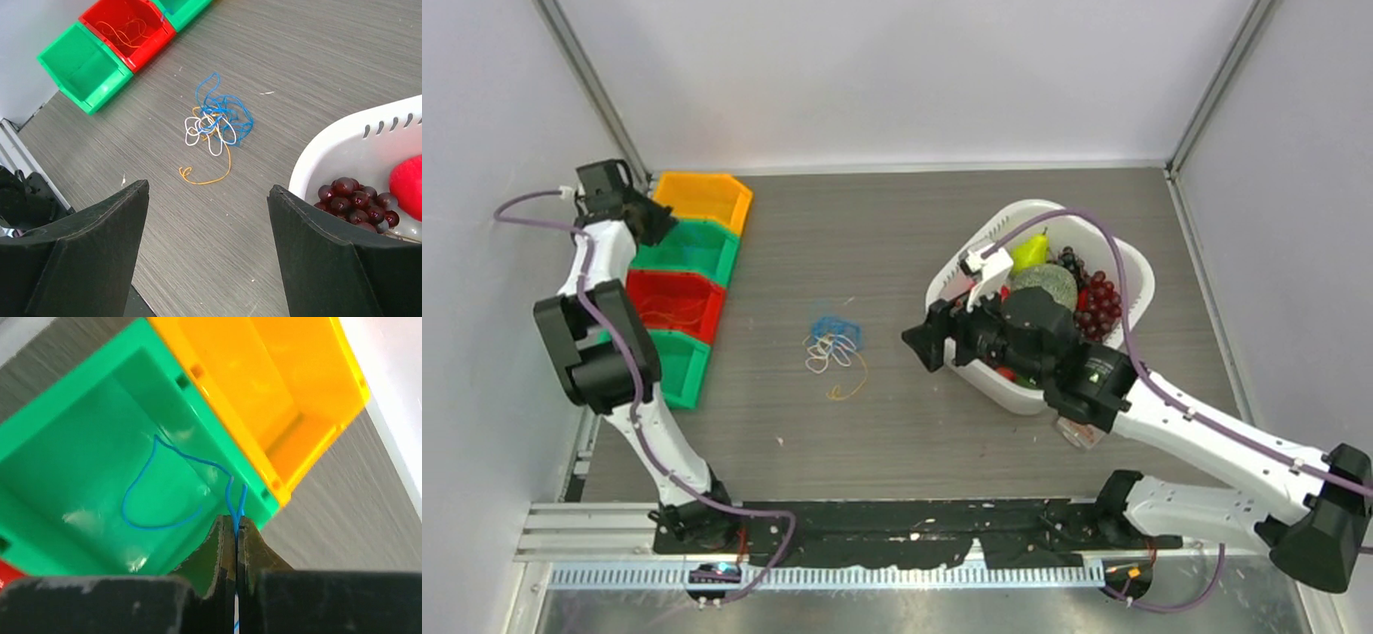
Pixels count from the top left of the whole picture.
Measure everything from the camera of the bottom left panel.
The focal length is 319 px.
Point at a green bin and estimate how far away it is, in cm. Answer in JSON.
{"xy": [31, 459], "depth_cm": 19.6}
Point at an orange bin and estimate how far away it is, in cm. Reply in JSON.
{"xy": [249, 362], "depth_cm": 27.1}
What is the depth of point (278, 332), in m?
0.245
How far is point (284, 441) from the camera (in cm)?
30.4
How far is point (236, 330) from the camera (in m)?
0.257
